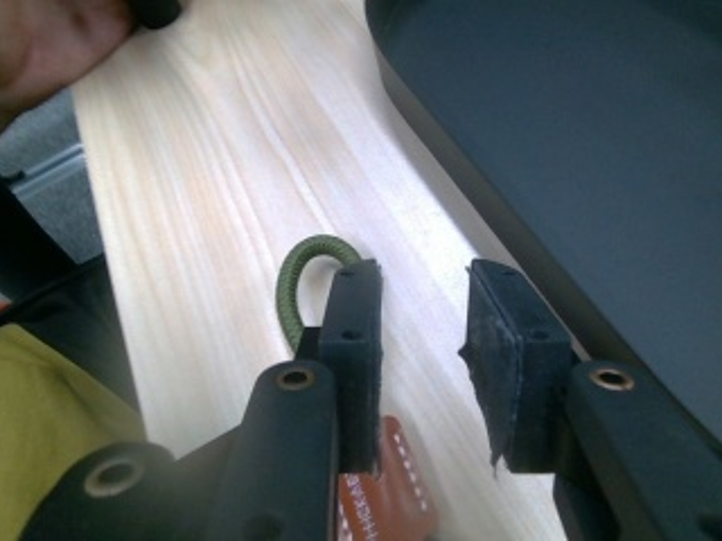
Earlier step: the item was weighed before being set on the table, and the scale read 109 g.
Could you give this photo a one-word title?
Gripper
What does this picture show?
Two dark gripper jaws hover over a pale wooden surface with a green cord loop and a brown tag-like piece, beside a large dark tray, with part of a hand at the upper left.
Quick one: depth of the point at column 504, row 352, in inches?
Maybe 3.1 in.
Let me know the depth of the point at column 531, row 431. Use inches.
I'd say 3.0 in.
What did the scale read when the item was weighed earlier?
109 g
How far is the tag at pixel column 386, row 497 from where the picture was taken, in inches?
I'd say 5.4 in.
Given the point at column 592, row 30 and the tray wall at pixel column 488, row 192, return the one farther from the camera.
Farther: the point at column 592, row 30
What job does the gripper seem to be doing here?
Apparently picking up the corded item
